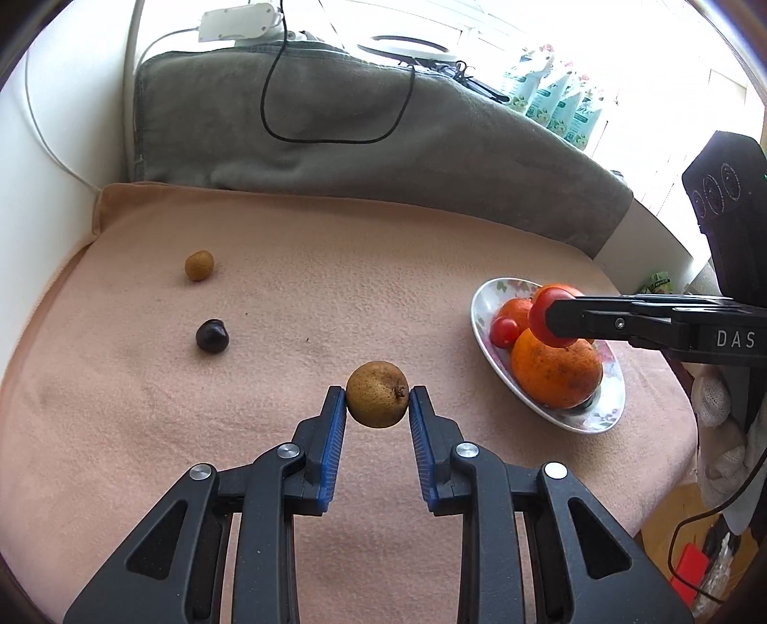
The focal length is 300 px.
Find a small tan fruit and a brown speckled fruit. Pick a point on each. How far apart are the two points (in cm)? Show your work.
Small tan fruit: at (199, 265), depth ≈ 21.1 cm
Brown speckled fruit: at (378, 394), depth ≈ 10.9 cm
Offset across the image ≈ 16.7 cm
Depth offset = 21.1 - 10.9 = 10.2 cm
Total distance = sqrt(offset across the image^2 + depth offset^2) = sqrt(16.7^2 + 10.2^2) = 19.6 cm
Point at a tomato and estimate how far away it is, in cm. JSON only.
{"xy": [540, 311], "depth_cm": 13.5}
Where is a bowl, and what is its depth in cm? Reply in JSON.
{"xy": [484, 307], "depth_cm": 24.7}
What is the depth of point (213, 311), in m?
0.20
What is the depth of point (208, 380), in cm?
16.5
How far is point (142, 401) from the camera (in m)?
0.14
